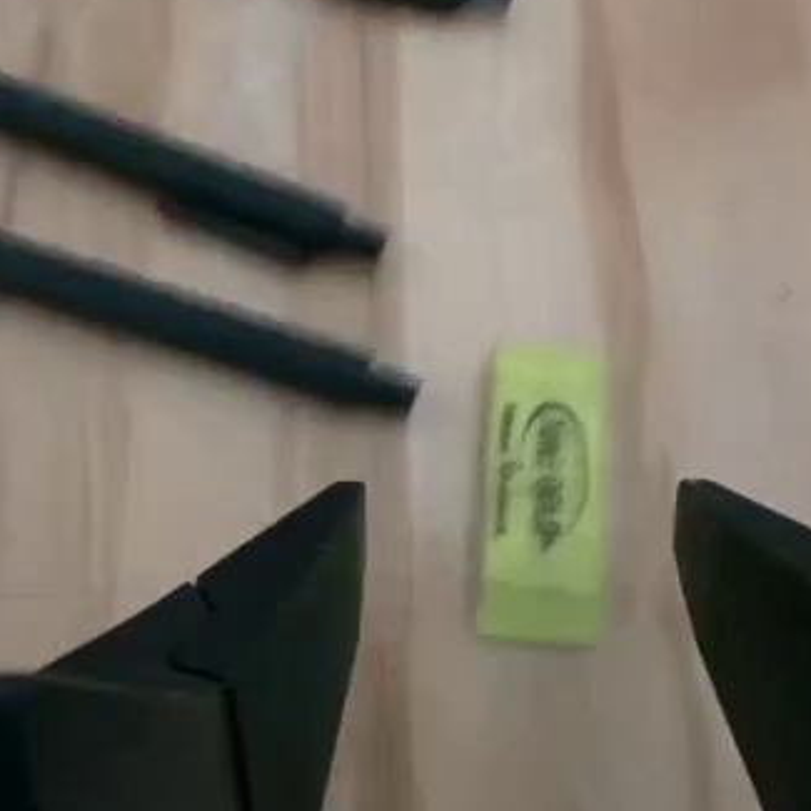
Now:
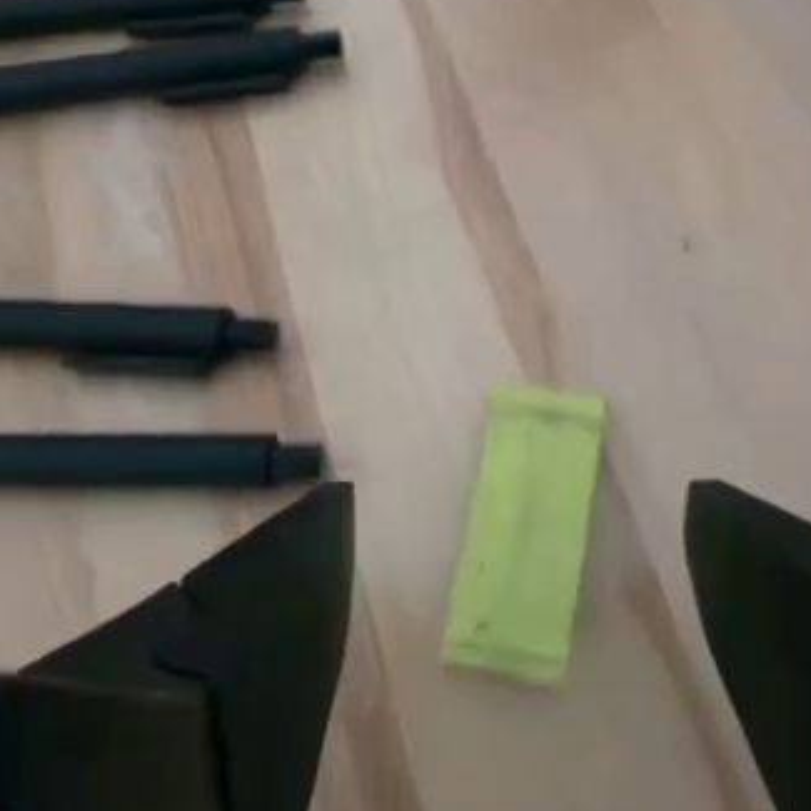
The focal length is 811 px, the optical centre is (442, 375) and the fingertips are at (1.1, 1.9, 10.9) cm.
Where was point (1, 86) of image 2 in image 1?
out of view
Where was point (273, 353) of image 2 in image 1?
[373, 261]
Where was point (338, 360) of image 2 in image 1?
[436, 289]
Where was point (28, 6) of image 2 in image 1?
out of view
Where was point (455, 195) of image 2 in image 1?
[581, 174]
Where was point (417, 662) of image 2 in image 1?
[440, 601]
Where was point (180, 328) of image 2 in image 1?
[291, 209]
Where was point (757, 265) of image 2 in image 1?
out of view
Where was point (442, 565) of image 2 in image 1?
[483, 517]
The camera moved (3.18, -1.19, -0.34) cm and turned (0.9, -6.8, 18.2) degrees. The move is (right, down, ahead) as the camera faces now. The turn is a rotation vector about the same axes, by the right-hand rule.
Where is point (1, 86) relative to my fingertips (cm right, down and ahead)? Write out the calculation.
Same point in image 1: out of view, so can't triangulate
Estimated depth ≈ 18.3 cm
Right of the camera ≈ -10.1 cm
Down from the camera ≈ -6.6 cm
From the fingertips = (right, down, depth) − fingertips = (-10.1, -6.6, 18.3) − (1.1, 1.9, 10.9) = (-11.2, -8.5, 7.4) cm
Would closing now pinch that exact spot? no
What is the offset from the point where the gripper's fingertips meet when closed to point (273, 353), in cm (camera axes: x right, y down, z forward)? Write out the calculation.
Same point in image 1: (373, 261)
Lens distortion: small
With the camera's turn undone = (373, 261) rotated by (-0.9, 6.8, -18.2) degrees = (438, 286)
Parallax in x = 438 − 273 = 165 px
Pixels from centre = 438 − 442 = -4 px
Depth = (focal length × move right − pixels from centre × move ahead) / parallax = (811 × 3.18 − (-4) × (-0.34)) / 165 = (2578.98 − 1.36) / 165 = 2577.62 / 165 = 15.6 cm
Right of the camera = (x − centre x) × depth / focal length = (273 − 442) × 15.6 / 811 = -3.3 cm
Down from the camera = (y − centre y) × depth / focal length = (353 − 375) × 15.6 / 811 = -0.4 cm
From the fingertips = (right, down, depth) − fingertips = (-3.3, -0.4, 15.6) − (1.1, 1.9, 10.9) = (-4.4, -2.3, 4.7) cm
Would closing now pinch that exact spot? no
